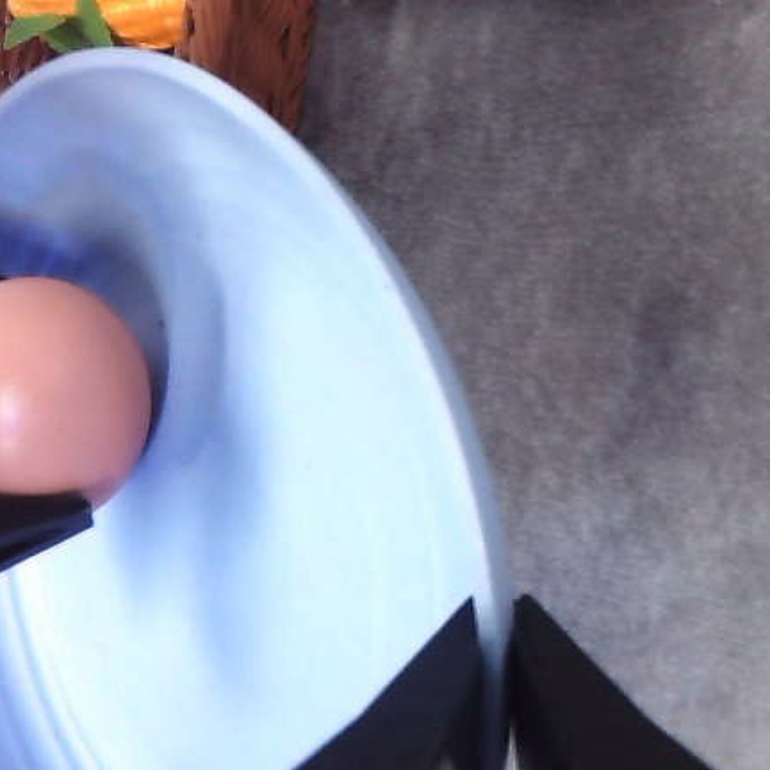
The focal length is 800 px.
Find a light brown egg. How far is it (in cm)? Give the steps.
Pixel: (31, 400)
Edge pixels: (27, 493), (35, 276)
Size in pixels = sqrt((35 - 27)**2 + (493 - 276)**2) = 217 px
Real size ~ 4.5 cm
Depth = focal length * real size / size in pixels = 800 * 4.5 / 217 = 16.6 cm
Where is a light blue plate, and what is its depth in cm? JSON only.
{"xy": [138, 678], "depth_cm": 19.1}
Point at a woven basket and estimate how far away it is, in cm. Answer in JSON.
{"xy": [253, 43], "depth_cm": 27.1}
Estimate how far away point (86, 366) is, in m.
0.16
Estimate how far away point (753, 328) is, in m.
0.20
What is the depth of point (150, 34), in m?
0.30
